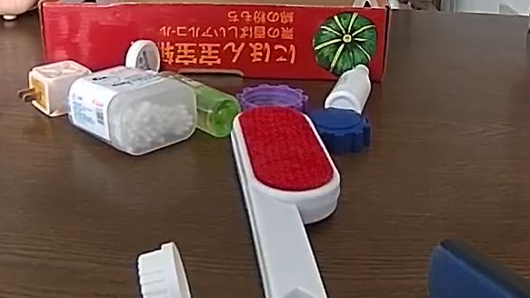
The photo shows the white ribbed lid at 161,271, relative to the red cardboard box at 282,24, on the left.
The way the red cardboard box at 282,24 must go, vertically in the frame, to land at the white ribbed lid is down.
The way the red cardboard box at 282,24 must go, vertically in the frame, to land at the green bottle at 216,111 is down.
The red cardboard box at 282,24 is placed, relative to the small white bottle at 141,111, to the right in this shot.
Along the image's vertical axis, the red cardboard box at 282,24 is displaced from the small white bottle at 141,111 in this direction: up.
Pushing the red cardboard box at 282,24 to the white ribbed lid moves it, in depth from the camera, closer
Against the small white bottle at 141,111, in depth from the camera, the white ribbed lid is closer.
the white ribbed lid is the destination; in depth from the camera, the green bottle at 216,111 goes closer
